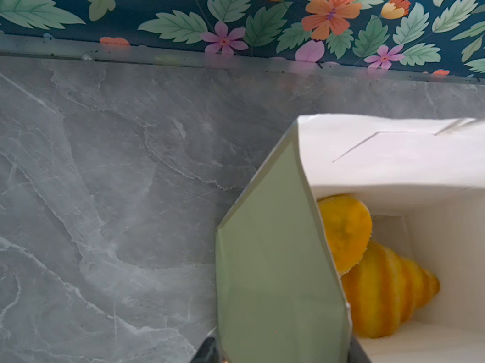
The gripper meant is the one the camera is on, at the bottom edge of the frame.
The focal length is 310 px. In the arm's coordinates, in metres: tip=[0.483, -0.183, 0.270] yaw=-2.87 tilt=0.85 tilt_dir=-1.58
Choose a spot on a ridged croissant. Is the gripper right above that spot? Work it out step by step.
Ridged croissant: at (389, 286)
Where the gripper would land: (205, 312)
Error right in the picture ≈ 0.145 m
Error up in the picture ≈ 0.022 m
Picture right, in the arm's axes = (cos(yaw), sin(yaw)) = (cos(-2.87), sin(-2.87)) = (-0.963, -0.268)
Picture up, in the arm's axes = (-sin(yaw), cos(yaw)) = (0.268, -0.963)
Move = error right × picture right + error up × picture up = 0.145 × (-0.963, -0.268) + 0.022 × (0.268, -0.963) = (-0.134, -0.060) m
New position = tip + move = (0.483, -0.183) + (-0.134, -0.060) = (0.349, -0.243) m
Length of the move = √((-0.134)² + (-0.060)²) = 0.147 m
Lined up (within 0.02 m)? 0.147 ≥ 0.02, so no
